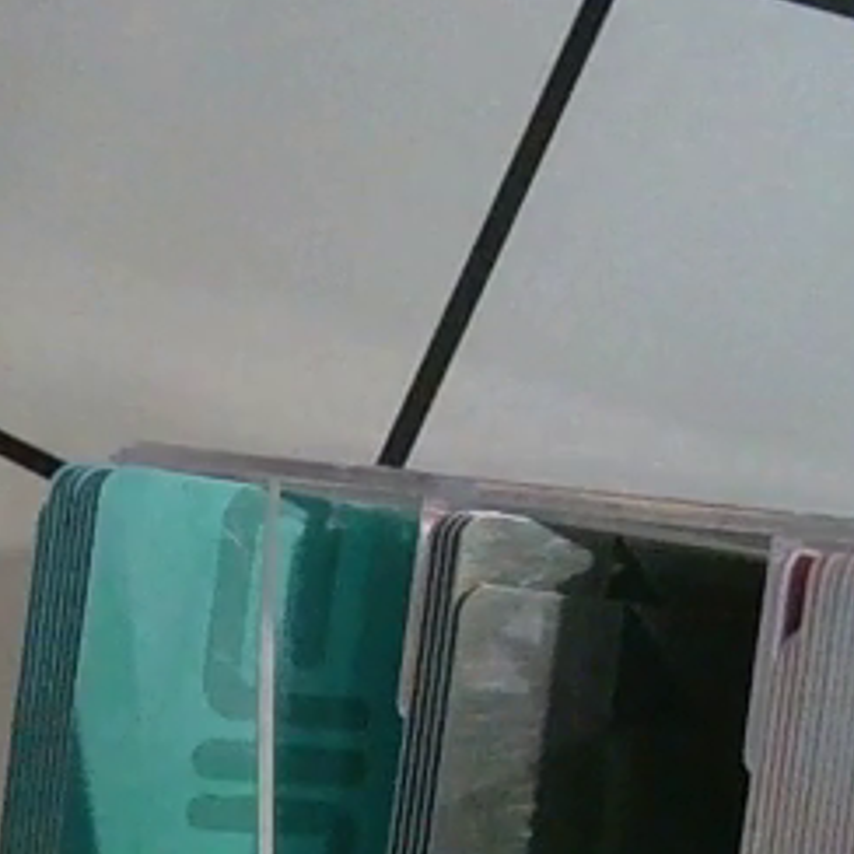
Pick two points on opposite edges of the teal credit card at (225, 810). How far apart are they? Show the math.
Physical size ~ 3.7 cm
Endpoints: (9, 786), (385, 829)
Apparent size = sqrt((385 - 9)**2 + (829 - 786)**2) = 378 px
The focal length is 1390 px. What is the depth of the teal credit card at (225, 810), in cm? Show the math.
Distance from the camera = focal length * physical size / apparent size = 1390 * 3.7 / 378 = 13.6 cm
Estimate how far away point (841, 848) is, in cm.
12.2
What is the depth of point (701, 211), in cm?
18.3
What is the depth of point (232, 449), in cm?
20.8
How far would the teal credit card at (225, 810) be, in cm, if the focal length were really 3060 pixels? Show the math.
Distance from the camera = focal length * physical size / apparent size = 3060 * 3.7 / 378 = 30.0 cm
